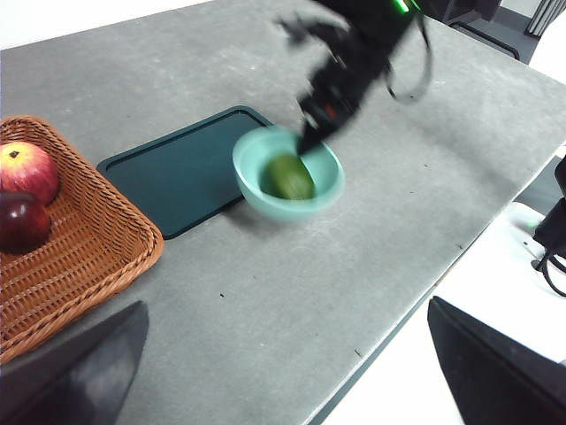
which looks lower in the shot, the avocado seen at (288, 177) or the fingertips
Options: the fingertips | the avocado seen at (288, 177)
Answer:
the fingertips
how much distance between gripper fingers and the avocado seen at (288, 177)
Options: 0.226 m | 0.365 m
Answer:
0.365 m
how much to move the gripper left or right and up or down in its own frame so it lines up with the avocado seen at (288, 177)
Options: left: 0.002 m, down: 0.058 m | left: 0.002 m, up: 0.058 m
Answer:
left: 0.002 m, down: 0.058 m
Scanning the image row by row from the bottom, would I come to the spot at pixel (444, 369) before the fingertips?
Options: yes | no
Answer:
yes
